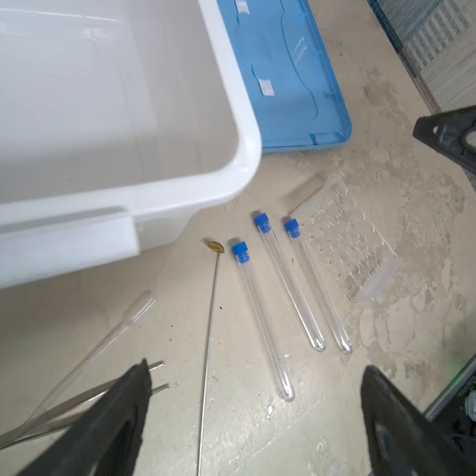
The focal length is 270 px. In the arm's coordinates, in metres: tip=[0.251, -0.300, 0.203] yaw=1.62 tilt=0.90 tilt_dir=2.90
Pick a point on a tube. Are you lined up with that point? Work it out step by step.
Tube: pixel (277, 357)
Going straight down, the gripper lands at: (187, 359)
Offset right in the picture ~ 0.093 m
Offset up in the picture ~ -0.002 m
Picture right, in the arm's axes = (cos(yaw), sin(yaw)) = (cos(1.62), sin(1.62)) = (-0.049, 0.999)
Picture up, in the arm's axes = (-sin(yaw), cos(yaw)) = (-0.999, -0.049)
Move = offset right * picture right + offset up * picture up = 0.093 * (-0.049, 0.999) + (-0.002) * (-0.999, -0.049) = (-0.003, 0.093) m
Target = tip + move = (0.251, -0.300) + (-0.003, 0.093) = (0.248, -0.207) m
Length of the move = sqrt((-0.003)**2 + 0.093**2) = 0.093 m
Lined up (within 0.02 m)? 0.093 >= 0.02, so no
